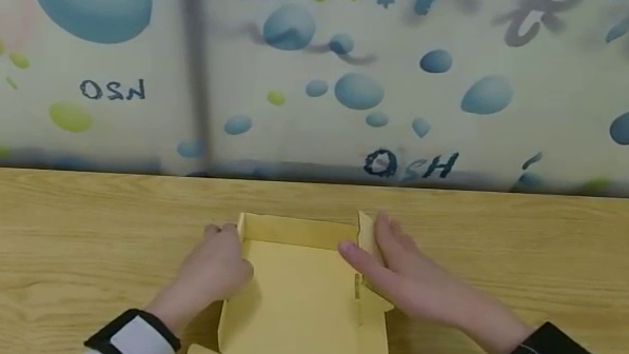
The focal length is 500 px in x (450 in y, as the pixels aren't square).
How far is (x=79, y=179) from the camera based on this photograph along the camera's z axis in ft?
2.155

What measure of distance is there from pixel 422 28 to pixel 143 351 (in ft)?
1.433

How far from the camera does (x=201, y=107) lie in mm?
603

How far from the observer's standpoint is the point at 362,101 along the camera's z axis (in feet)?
2.092

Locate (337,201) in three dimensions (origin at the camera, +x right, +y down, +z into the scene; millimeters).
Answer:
(29, 36, 689)

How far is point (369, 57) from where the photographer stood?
58.2 centimetres

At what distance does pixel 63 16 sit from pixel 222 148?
0.279 meters

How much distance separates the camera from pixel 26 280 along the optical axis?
55.0 cm

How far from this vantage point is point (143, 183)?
661 millimetres

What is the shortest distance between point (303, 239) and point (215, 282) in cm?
17.6

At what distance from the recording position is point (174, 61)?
54.2 cm

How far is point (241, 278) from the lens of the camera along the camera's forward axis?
1.663ft

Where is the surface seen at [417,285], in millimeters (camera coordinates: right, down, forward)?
(87, 104, 465)

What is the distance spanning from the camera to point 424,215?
69.2 centimetres

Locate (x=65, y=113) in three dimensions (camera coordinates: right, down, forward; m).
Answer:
(-0.318, -0.089, 0.602)
